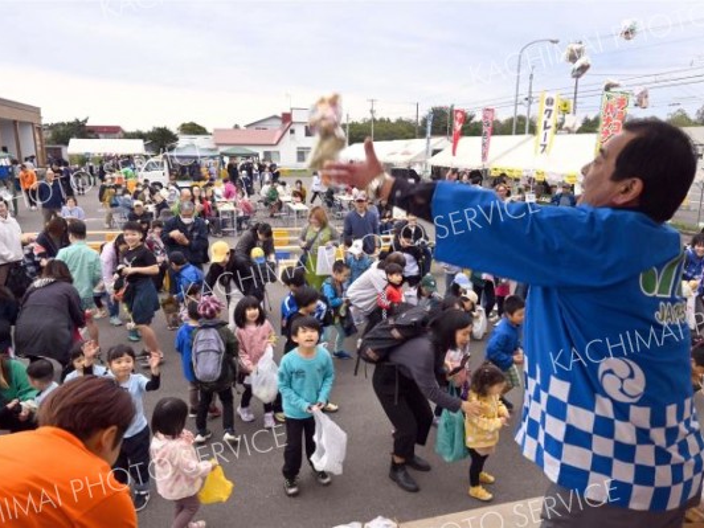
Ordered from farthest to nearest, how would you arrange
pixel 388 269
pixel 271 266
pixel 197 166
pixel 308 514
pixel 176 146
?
pixel 176 146 > pixel 197 166 > pixel 271 266 > pixel 388 269 > pixel 308 514

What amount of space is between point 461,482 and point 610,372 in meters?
3.09

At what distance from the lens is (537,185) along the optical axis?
717 inches

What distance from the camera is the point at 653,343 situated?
132cm

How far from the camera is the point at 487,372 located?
3735mm

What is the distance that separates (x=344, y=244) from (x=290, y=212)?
994 centimetres

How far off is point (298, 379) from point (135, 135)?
67246 mm

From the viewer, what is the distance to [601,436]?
1.37m

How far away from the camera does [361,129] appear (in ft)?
95.5

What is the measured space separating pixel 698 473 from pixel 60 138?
237 ft

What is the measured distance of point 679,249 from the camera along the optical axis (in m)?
1.31

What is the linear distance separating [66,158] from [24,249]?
45.1 meters

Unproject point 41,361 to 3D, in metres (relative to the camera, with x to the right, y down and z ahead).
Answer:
(-2.30, 0.73, 3.81)

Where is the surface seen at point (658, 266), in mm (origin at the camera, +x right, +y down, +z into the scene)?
(798, 7, 1282)

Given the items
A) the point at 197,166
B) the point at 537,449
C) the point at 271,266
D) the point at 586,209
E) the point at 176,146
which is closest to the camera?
the point at 586,209

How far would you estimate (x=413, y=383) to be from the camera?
391 cm

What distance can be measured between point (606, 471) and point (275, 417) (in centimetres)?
401

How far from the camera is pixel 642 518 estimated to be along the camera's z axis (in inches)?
56.0

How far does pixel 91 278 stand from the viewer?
243 inches

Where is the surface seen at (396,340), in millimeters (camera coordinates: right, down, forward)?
(326, 561, 3665)

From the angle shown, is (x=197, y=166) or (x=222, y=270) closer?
(x=222, y=270)

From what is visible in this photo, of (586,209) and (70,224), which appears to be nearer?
(586,209)

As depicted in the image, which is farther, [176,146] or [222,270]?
[176,146]
